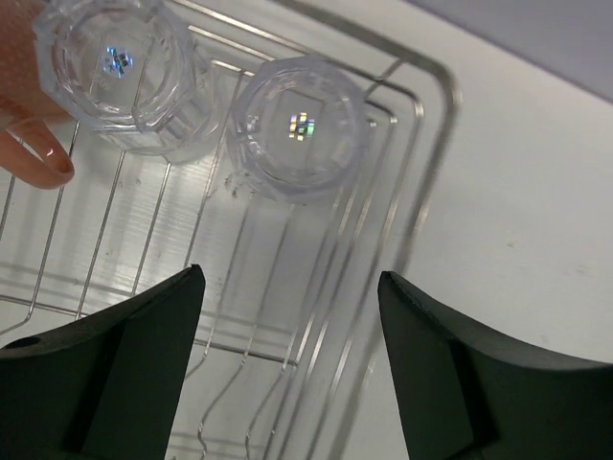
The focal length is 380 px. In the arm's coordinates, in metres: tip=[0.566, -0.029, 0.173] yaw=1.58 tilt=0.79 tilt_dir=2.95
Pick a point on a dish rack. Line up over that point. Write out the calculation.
Dish rack: at (288, 335)
Where the gripper would land: (261, 233)
Gap right in the picture ~ 0.022 m
Gap up in the picture ~ -0.087 m
Picture right, in the arm's axes = (cos(yaw), sin(yaw)) = (cos(1.58), sin(1.58)) = (-0.009, 1.000)
Picture up, in the arm's axes = (-sin(yaw), cos(yaw)) = (-1.000, -0.009)
Move = gap right * picture right + gap up * picture up = 0.022 * (-0.009, 1.000) + (-0.087) * (-1.000, -0.009) = (0.087, 0.023) m
New position = tip + move = (0.566, -0.029) + (0.087, 0.023) = (0.653, -0.006) m
Distance to move = sqrt(0.087**2 + 0.023**2) = 0.090 m
Lined up before moving (within 0.02 m)? 0.090 >= 0.02, so no
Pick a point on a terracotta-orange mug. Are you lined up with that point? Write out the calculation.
Terracotta-orange mug: at (26, 109)
Where the gripper would land: (261, 233)
Gap right in the picture ~ -0.126 m
Gap up in the picture ~ 0.075 m
Picture right, in the arm's axes = (cos(yaw), sin(yaw)) = (cos(1.58), sin(1.58)) = (-0.009, 1.000)
Picture up, in the arm's axes = (-sin(yaw), cos(yaw)) = (-1.000, -0.009)
Move = gap right * picture right + gap up * picture up = -0.126 * (-0.009, 1.000) + 0.075 * (-1.000, -0.009) = (-0.074, -0.127) m
New position = tip + move = (0.566, -0.029) + (-0.074, -0.127) = (0.492, -0.156) m
Distance to move = sqrt((-0.074)**2 + (-0.127)**2) = 0.147 m
Lined up (within 0.02 m)? 0.147 >= 0.02, so no
